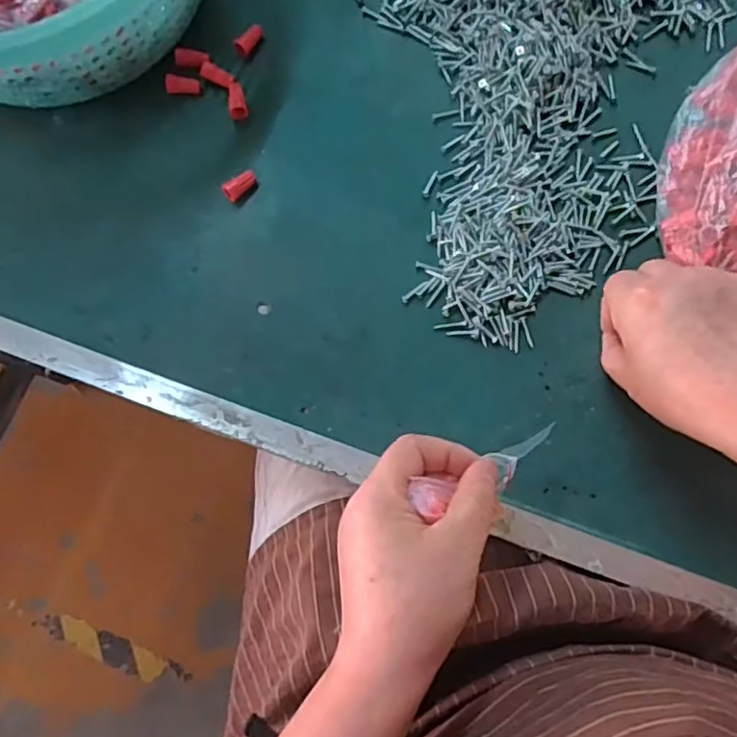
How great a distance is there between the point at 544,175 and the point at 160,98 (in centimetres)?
26.5

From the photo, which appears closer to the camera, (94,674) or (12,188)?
(12,188)

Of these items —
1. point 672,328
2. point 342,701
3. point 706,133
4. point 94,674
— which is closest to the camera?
point 342,701

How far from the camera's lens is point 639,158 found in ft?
1.38

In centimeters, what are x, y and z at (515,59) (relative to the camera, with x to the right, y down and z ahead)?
(9.7, -20.5, 41.8)

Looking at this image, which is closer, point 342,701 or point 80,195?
point 342,701

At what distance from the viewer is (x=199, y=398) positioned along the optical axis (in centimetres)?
39.5

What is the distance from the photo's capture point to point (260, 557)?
17.03 inches

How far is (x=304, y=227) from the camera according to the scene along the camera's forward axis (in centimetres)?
41.8

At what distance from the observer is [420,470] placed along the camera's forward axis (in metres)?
0.32

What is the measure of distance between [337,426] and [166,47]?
27.7 centimetres

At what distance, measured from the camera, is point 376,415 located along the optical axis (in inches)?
15.63

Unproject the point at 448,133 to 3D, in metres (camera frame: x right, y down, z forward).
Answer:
(0.054, -0.159, 0.426)

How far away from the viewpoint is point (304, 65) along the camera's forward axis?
0.44 meters

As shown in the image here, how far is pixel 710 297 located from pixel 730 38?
0.800 feet

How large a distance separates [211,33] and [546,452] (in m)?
0.36

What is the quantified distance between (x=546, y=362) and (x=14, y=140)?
38.5cm

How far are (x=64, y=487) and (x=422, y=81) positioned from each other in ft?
3.21

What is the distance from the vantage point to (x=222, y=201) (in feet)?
1.38

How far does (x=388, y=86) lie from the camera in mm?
435

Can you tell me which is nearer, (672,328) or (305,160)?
(672,328)

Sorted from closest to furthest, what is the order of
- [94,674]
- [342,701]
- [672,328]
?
[342,701] < [672,328] < [94,674]

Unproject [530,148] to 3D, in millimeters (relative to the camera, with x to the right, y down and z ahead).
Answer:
(107, -146, 418)
